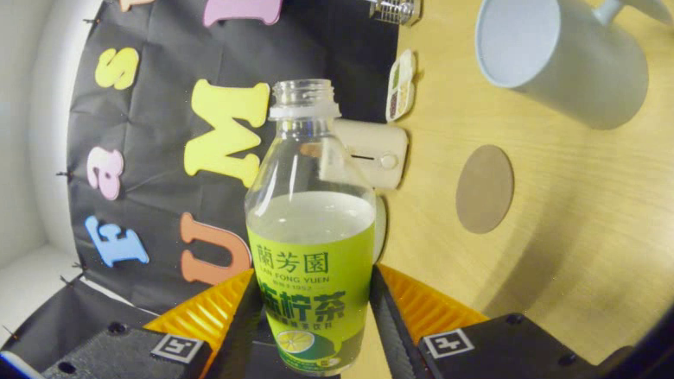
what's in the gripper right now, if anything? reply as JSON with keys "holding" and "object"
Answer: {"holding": true, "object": "clear bottle with a green label"}
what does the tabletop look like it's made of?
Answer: It looks like light-coloured wood or a wood-effect laminate.
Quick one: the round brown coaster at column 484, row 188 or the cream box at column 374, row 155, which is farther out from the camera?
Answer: the cream box
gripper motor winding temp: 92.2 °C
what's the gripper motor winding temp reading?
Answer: The gripper motor winding temperature reads 92.2 °C.
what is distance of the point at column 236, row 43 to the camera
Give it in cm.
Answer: 70.4 centimeters
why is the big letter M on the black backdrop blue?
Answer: It's not blue, the M is yellow.
